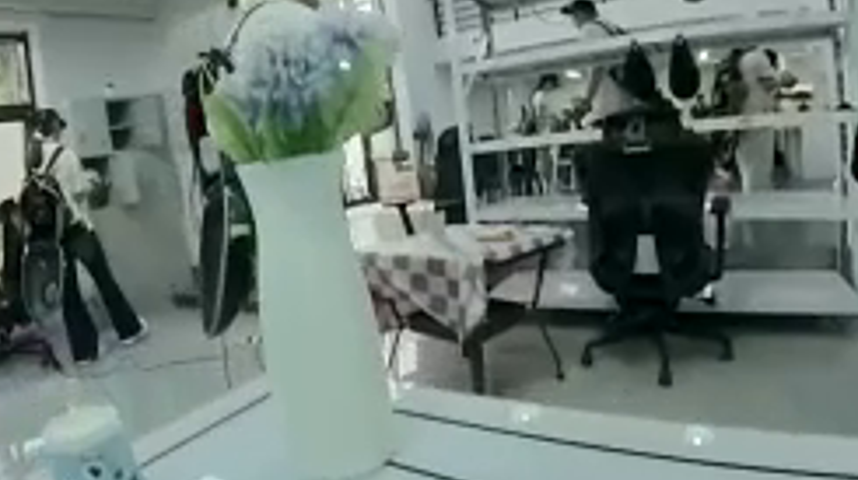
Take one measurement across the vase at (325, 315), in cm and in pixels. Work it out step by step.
Actual span ≈ 7.8 cm
Edge pixels: (265, 327), (368, 307)
Span in pixels = √((368 − 265)² + (327 − 307)²) = 105 px
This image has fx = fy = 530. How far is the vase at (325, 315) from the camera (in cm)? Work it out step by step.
Distance from the camera = focal length × actual span / span in pixels = 530 × 7.8 / 105 = 39.4 cm
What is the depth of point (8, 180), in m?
4.013
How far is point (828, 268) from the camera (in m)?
2.450
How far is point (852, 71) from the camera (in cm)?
198.9
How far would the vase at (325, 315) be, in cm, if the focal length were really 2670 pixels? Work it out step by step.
Distance from the camera = focal length × actual span / span in pixels = 2670 × 7.8 / 105 = 198.3 cm
